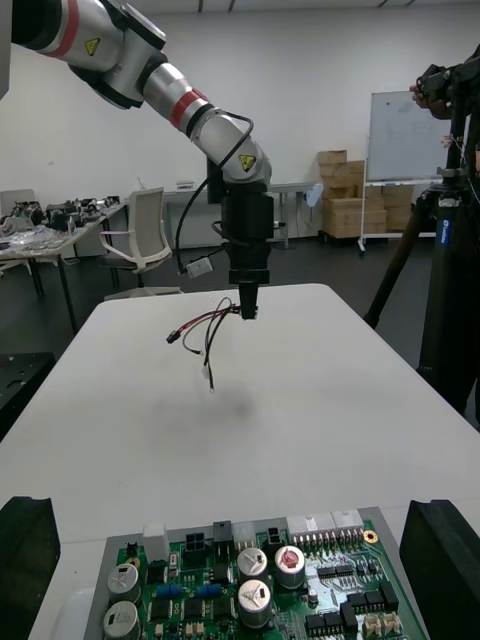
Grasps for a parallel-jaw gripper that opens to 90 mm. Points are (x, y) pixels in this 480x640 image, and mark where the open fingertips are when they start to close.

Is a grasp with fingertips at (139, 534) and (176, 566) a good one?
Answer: Yes

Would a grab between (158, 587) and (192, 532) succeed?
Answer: No

